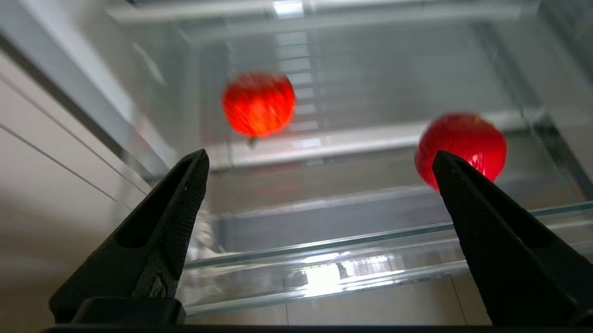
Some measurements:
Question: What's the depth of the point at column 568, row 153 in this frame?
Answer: 0.355 m

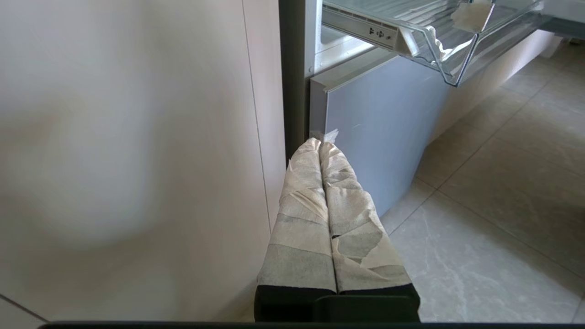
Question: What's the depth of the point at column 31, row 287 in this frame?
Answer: 0.446 m

